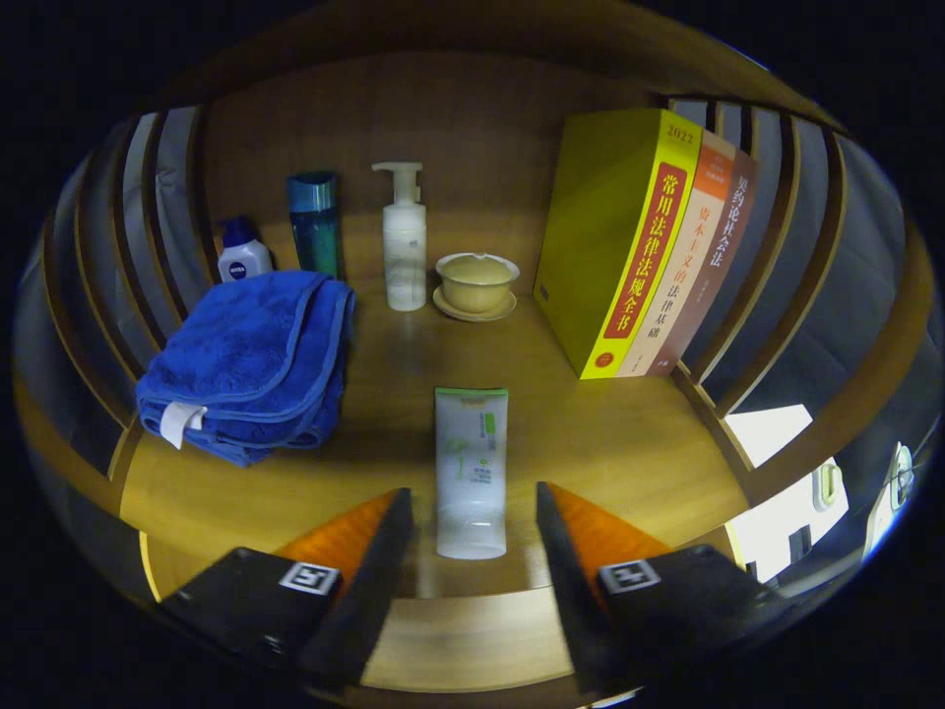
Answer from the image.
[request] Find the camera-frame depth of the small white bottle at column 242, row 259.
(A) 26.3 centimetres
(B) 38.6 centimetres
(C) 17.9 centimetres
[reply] (A) 26.3 centimetres
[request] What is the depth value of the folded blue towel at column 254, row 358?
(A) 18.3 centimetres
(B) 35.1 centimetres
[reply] (A) 18.3 centimetres
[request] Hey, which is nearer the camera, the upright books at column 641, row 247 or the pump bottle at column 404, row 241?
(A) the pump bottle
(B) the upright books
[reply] (B) the upright books
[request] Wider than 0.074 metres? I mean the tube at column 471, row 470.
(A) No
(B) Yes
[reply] (A) No
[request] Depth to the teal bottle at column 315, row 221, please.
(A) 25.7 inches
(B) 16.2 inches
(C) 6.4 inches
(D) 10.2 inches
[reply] (D) 10.2 inches
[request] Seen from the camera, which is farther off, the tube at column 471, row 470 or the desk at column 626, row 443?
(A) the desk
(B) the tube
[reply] (A) the desk
